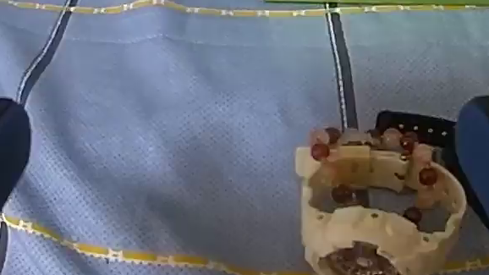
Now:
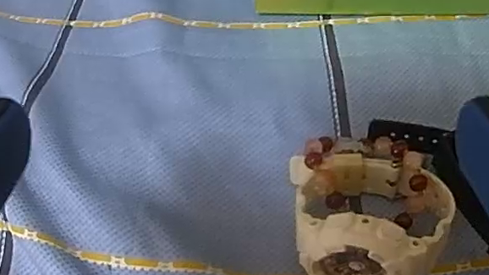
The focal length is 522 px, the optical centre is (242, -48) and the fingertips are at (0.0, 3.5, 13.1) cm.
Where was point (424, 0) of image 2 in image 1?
out of view
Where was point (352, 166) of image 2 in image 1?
[359, 158]
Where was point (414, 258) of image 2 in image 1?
[425, 255]
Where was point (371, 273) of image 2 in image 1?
[380, 270]
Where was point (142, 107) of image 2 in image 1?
[142, 96]
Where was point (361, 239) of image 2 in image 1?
[370, 235]
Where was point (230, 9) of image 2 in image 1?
out of view
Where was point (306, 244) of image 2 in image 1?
[312, 238]
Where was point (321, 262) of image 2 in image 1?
[328, 258]
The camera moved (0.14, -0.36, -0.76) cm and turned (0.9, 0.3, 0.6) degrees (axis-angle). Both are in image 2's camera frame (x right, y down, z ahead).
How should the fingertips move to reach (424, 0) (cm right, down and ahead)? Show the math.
Same point in image 1: out of view, so can't triangulate
Depth ≈ 29.2 cm
Right of the camera ≈ 10.7 cm
Down from the camera ≈ 2.8 cm
Offset = (right, down, depth) − fingertips = (10.7, 2.8, 29.2) − (0.0, 3.5, 13.1) = (10.7, -0.7, 16.1) cm
Between the fingers? no
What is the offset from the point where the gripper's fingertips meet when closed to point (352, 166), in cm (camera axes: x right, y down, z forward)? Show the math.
Same point in image 1: (359, 158)
Lens distortion: too large to triangulate
Depth ≈ 20.4 cm
Right of the camera ≈ 4.6 cm
Down from the camera ≈ 9.0 cm
Offset = (right, down, depth) − fingertips = (4.6, 9.0, 20.4) − (0.0, 3.5, 13.1) = (4.6, 5.5, 7.3) cm
Between the fingers? no
